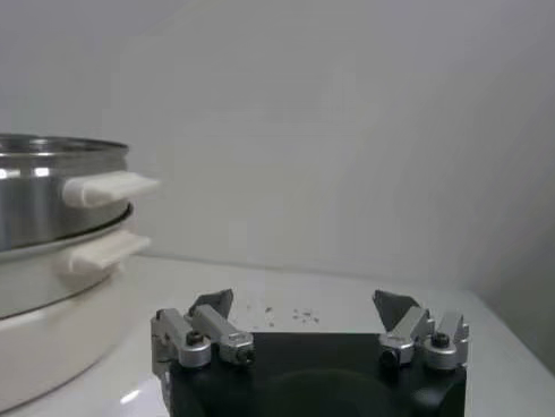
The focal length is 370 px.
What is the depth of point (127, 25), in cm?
62.1
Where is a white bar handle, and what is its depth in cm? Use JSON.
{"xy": [91, 192], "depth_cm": 30.1}
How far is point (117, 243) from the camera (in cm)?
35.3
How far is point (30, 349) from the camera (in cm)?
31.0
